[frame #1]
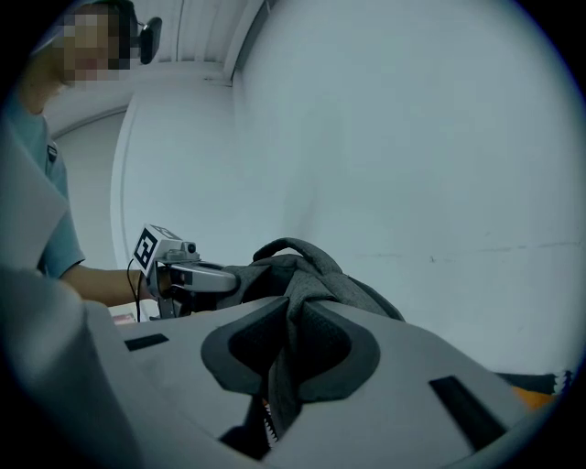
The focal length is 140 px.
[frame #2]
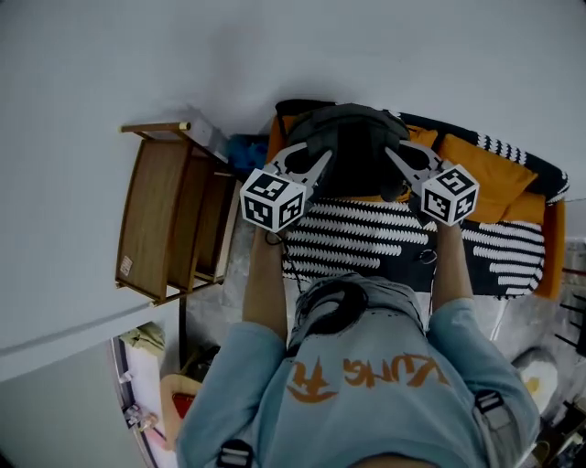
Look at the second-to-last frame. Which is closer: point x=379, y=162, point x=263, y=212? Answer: point x=379, y=162
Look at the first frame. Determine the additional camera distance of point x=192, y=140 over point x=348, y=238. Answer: 41.9 cm
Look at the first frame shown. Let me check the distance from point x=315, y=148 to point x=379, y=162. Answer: 23.2 cm
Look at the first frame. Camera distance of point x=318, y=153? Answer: 42.0 cm
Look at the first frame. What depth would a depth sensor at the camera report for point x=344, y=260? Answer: 41.7 cm
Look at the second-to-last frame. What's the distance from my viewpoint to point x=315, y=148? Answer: 42.5 cm
